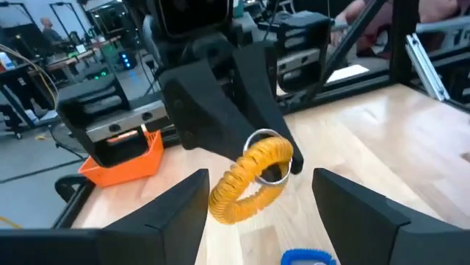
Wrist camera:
Can you tell me the distance from the gripper's fingers to the orange-yellow spring keychain located at <272, 151> (cm)? 1.8
Does the orange basket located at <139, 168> sit on the left-hand side of the gripper in this picture? Write 1 for yes and 0 for no. 1
How far forward of the tool tip is the orange basket, along the tool axis (cm)? 32.4
